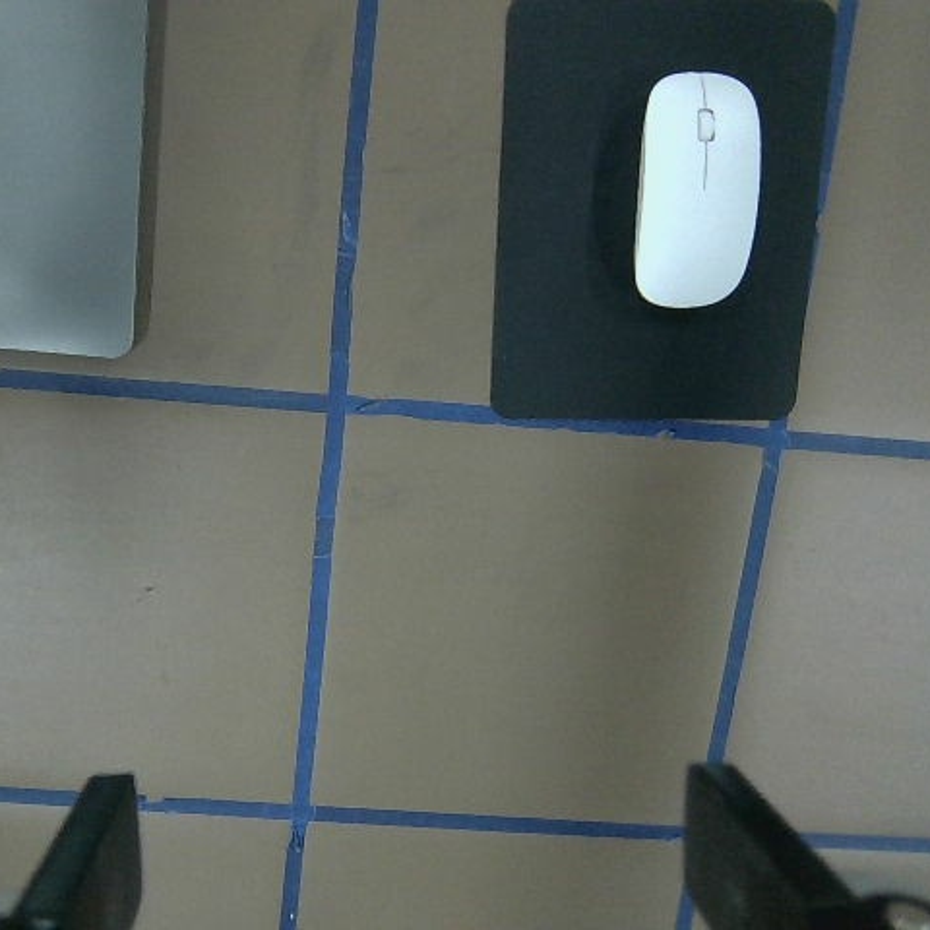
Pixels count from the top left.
Would the gripper still be short of the mouse after advancing 510 mm in the direction it points?
A: No
B: Yes
A: No

So is the mouse left of the fingers, or right of them?
A: left
B: right
B: right

